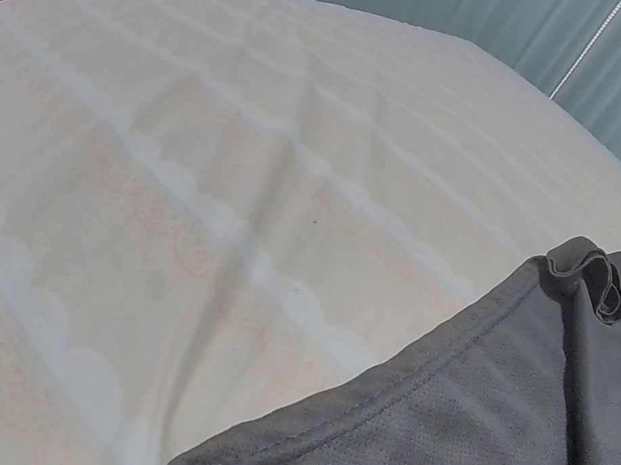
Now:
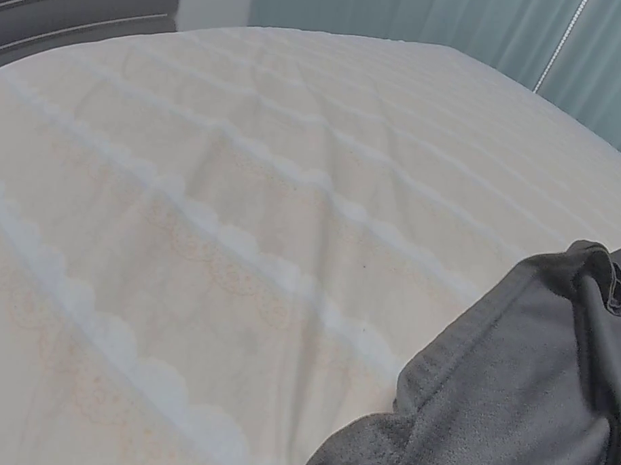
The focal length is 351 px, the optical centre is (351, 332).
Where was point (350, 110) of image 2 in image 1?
[343, 73]
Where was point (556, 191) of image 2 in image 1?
[556, 187]
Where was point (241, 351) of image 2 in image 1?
[142, 293]
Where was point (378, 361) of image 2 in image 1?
[306, 328]
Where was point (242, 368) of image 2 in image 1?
[138, 313]
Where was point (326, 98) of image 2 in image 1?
[319, 58]
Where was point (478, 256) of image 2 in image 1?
[454, 232]
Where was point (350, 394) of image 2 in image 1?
[261, 360]
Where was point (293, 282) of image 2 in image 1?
[224, 227]
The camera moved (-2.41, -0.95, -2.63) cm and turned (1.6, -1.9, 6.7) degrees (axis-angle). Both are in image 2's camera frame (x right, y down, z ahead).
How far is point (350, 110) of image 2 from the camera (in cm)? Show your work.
Same point in image 1: (343, 73)
Lens distortion: too large to triangulate
Depth by eye ≈ 30.6 cm
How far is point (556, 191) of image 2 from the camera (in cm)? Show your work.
Same point in image 1: (556, 187)
Lens distortion: too large to triangulate
Depth by eye ≈ 35.5 cm
